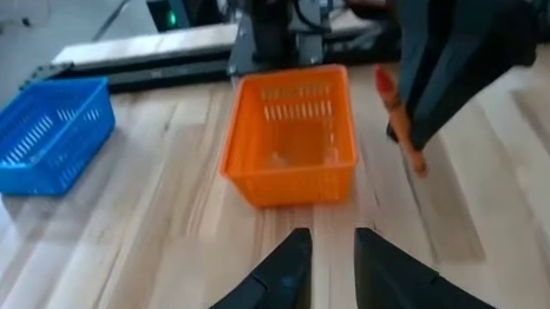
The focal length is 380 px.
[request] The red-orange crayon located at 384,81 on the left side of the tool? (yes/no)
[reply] No
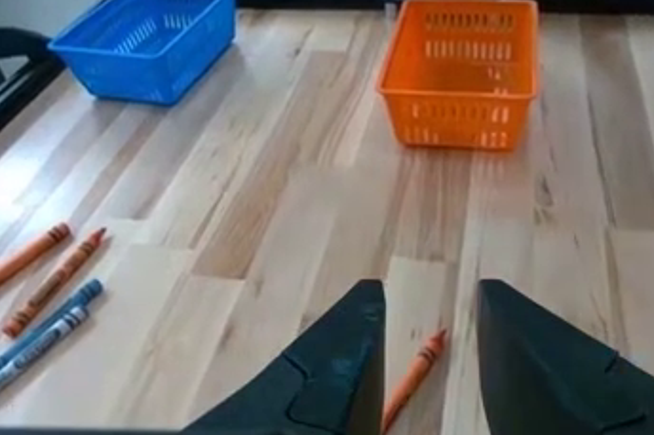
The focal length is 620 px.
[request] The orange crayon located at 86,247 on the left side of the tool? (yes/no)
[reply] Yes
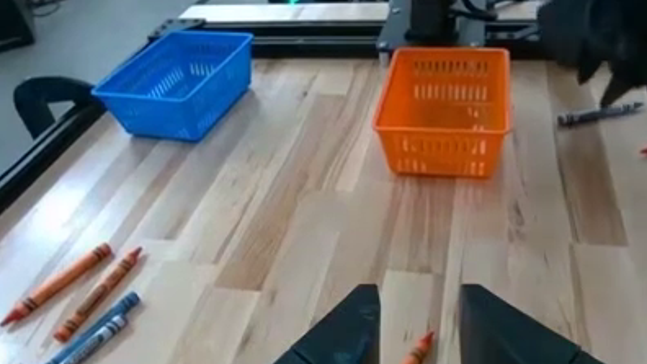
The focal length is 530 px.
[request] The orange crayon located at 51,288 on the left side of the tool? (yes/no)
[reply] Yes
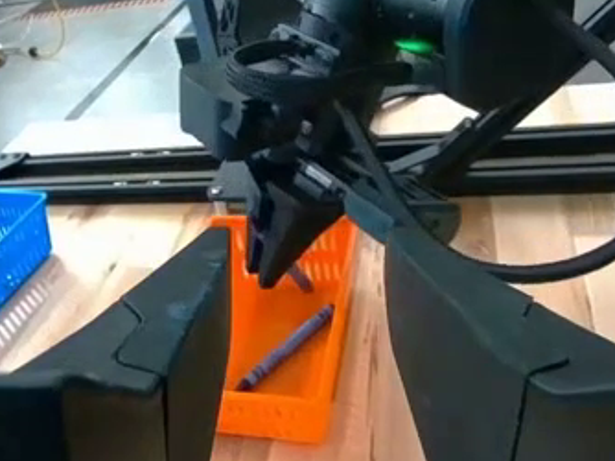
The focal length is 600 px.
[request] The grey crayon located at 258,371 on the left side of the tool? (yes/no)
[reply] Yes
